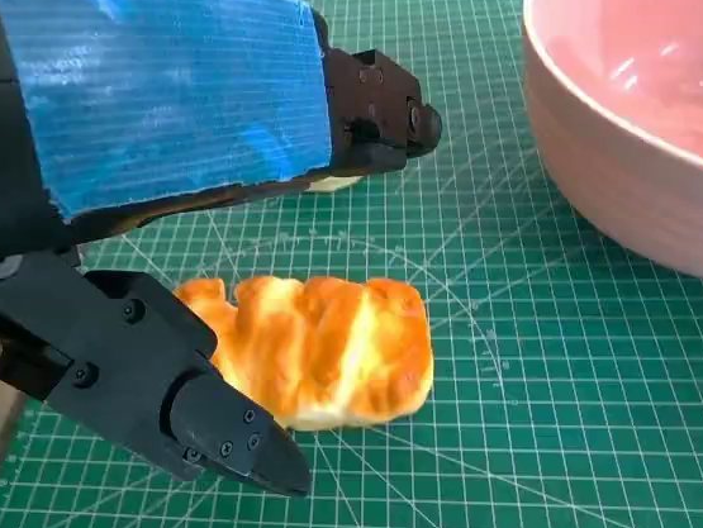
camera range to the point at column 103, row 452: 20.8 cm.
camera range to the point at column 471, row 100: 32.4 cm.
camera range to the point at column 31, row 510: 19.6 cm.
camera range to the point at column 699, row 188: 15.5 cm.
